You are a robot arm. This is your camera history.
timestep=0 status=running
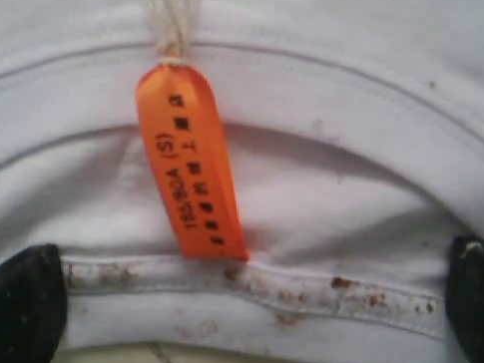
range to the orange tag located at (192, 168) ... 10.3 centimeters
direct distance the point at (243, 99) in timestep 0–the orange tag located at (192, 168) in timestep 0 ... 2.2 centimeters
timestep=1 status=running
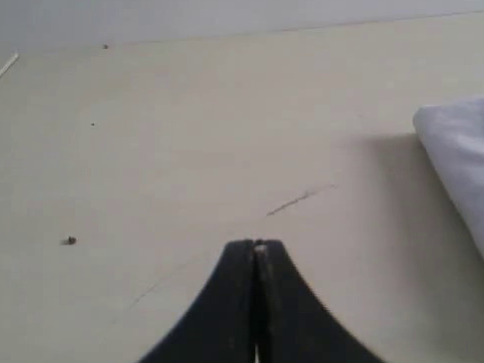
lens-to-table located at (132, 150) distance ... 47.7 centimeters
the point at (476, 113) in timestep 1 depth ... 37.2 centimeters
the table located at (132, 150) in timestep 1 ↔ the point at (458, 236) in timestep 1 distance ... 29.6 centimeters
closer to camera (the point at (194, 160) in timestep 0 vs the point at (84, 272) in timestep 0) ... the point at (194, 160) in timestep 0
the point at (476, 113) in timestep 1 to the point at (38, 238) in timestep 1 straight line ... 35.3 centimeters
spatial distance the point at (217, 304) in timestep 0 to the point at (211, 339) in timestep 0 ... 1.0 centimeters
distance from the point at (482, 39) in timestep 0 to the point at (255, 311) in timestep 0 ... 8.5 centimeters
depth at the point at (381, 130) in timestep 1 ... 45.5 centimeters
